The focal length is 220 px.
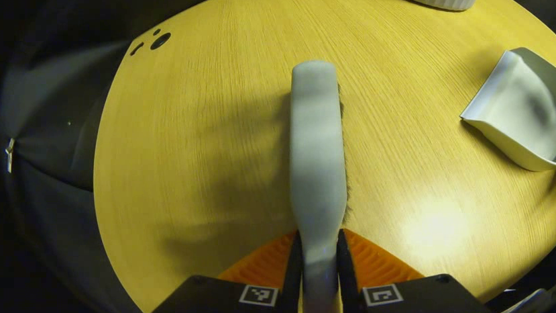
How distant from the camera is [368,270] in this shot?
8.8cm

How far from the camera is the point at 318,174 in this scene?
114 mm

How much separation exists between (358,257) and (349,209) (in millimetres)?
63

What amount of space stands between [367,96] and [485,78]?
16.2 centimetres

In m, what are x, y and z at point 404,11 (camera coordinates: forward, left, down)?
(0.198, -0.171, -0.235)

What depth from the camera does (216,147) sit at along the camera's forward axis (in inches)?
8.22

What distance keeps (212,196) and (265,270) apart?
11.6cm

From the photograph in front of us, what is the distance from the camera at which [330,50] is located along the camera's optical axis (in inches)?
8.16

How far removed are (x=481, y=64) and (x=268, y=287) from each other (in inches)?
12.67

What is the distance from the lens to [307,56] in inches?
8.33

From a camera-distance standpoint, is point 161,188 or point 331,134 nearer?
point 331,134

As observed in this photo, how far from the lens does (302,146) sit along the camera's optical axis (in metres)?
0.120

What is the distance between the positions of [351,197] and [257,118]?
11.9 centimetres

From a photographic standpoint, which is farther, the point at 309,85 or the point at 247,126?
the point at 247,126

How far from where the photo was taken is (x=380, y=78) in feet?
0.600

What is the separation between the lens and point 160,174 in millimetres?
221

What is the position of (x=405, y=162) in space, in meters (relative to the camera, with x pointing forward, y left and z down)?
(0.159, -0.107, 0.007)

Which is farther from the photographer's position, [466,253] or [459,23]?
[459,23]

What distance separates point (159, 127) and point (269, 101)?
0.149 m

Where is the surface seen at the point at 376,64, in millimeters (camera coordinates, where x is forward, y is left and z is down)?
(188, -101, -110)

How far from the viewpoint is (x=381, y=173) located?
162 millimetres
